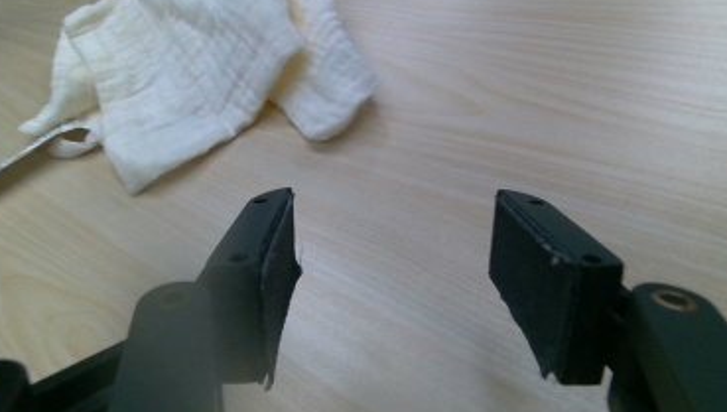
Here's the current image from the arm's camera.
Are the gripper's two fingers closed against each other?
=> No, they are apart.
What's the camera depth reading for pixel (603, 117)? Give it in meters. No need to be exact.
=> Approximately 0.18 m.
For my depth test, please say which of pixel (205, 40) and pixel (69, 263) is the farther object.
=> Pixel (205, 40) sits farther back.
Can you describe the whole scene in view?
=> A crumpled, cream-white piece of fabric lies on a pale wood-grain surface at the upper left, with a thin strip or handle-like piece beside it. Two dark gripper fingers reach in from the bottom corners, with nothing held between them.
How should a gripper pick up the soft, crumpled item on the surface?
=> Pinch a raised fold gently.
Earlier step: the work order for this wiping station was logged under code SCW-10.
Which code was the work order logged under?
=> The work order was logged under code SCW-10.
